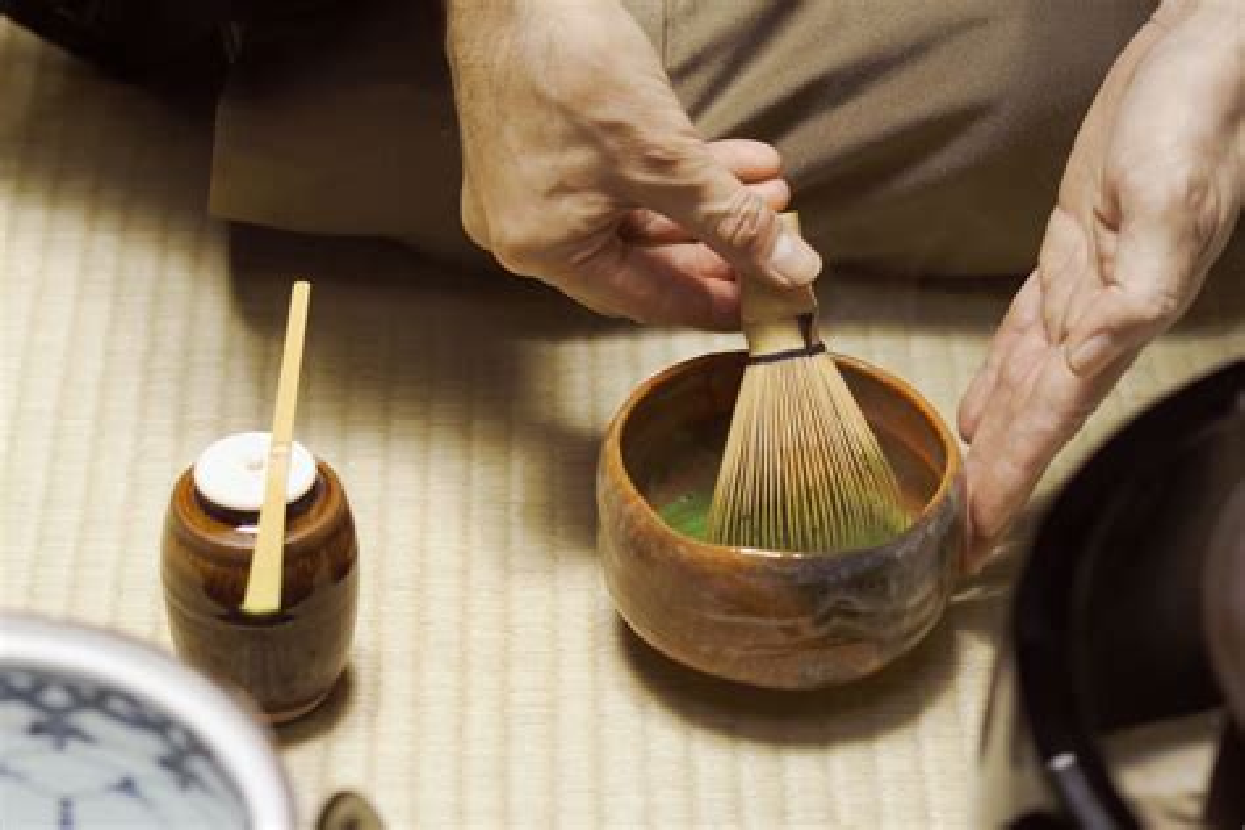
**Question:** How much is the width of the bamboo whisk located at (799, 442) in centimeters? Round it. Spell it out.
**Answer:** five centimetres

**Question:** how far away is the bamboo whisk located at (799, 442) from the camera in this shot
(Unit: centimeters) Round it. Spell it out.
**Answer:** one hundred thirteen centimetres

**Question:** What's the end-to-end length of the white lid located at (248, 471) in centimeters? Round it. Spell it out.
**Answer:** four centimetres

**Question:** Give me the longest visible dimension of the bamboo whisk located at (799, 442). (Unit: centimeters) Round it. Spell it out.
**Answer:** twelve centimetres

